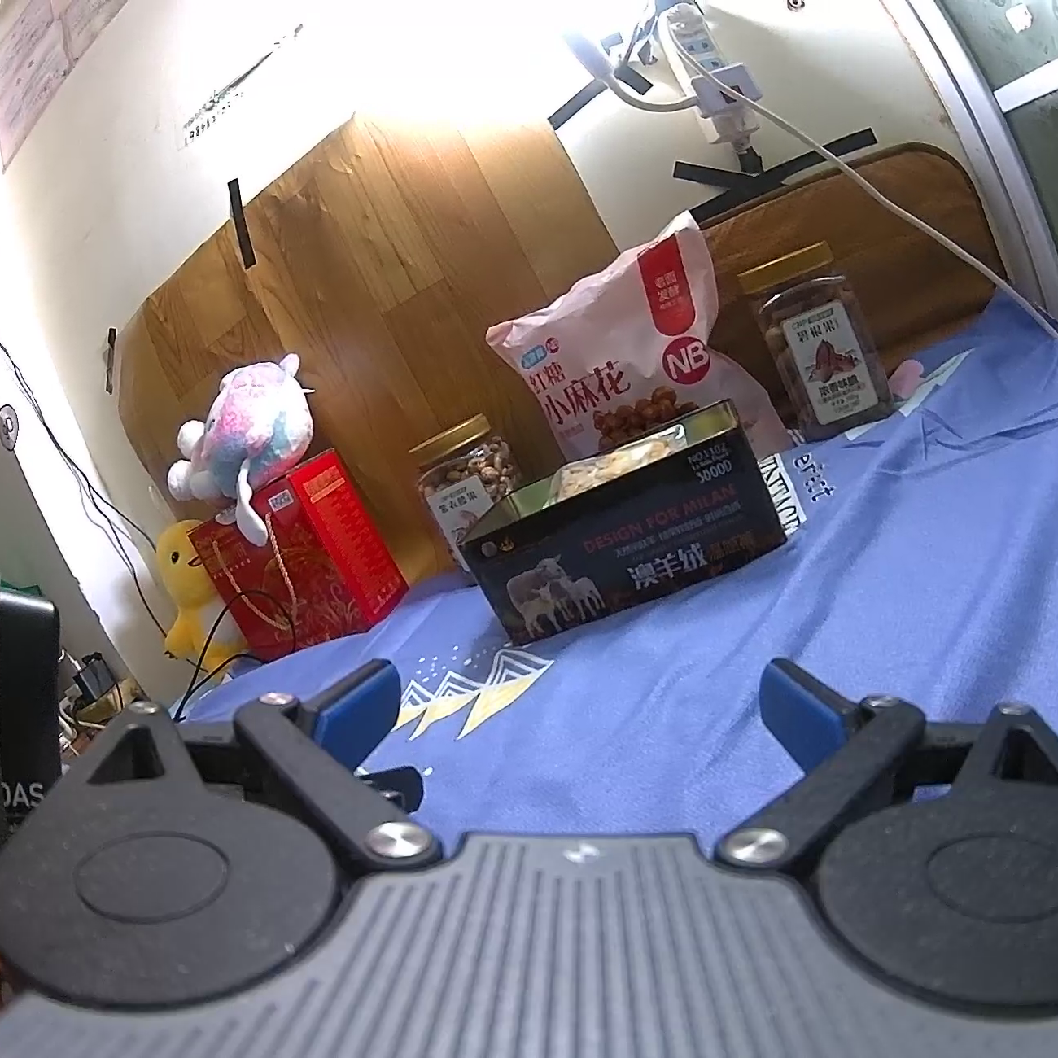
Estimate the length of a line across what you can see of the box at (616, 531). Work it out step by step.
True size ≈ 20.3 cm
Endpoints: (482, 588), (760, 471)
Apparent size = √((760 - 482)² + (588 - 471)²) = 302 px
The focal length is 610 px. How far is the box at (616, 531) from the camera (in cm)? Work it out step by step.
Distance from the camera = focal length × true size / apparent size = 610 × 20.3 / 302 = 41.0 cm
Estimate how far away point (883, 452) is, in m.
0.369
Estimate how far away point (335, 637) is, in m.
0.664
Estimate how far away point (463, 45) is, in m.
0.517
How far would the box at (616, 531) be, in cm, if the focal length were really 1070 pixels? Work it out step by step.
Distance from the camera = focal length × true size / apparent size = 1070 × 20.3 / 302 = 71.9 cm
